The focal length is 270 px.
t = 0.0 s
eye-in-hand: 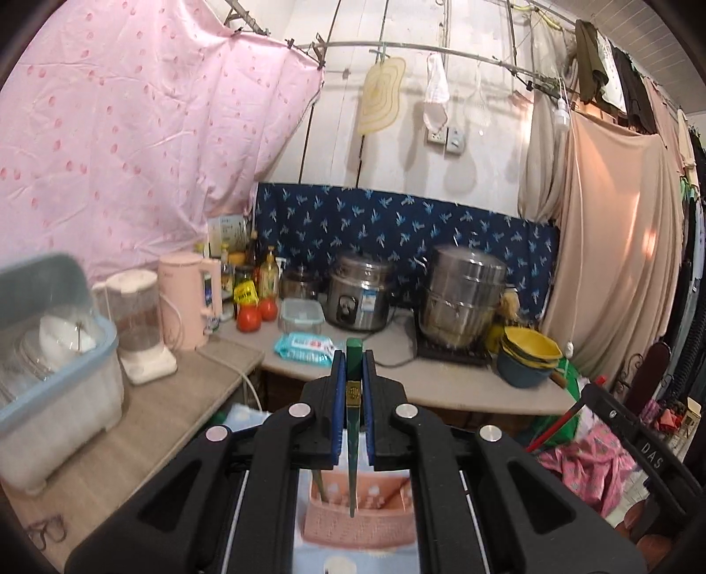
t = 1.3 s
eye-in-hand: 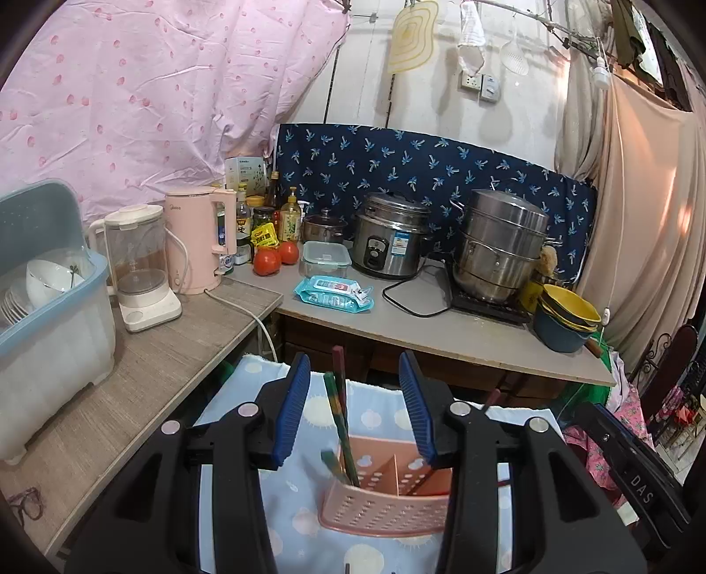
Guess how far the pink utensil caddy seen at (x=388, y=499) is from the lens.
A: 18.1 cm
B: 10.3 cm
A
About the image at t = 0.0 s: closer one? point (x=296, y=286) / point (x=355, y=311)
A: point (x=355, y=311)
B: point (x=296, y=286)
A
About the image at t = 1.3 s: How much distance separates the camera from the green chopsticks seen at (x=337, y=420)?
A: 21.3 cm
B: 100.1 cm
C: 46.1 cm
A
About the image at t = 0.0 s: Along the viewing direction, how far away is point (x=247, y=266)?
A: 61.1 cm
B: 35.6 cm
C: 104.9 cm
C
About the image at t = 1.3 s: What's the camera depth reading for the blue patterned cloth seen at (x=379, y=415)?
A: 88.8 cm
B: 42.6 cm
B
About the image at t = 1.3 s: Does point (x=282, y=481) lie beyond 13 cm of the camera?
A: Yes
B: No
A
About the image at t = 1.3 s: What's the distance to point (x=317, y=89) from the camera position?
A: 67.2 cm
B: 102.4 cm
B
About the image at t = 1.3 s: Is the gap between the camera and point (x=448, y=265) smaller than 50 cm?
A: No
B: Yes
A
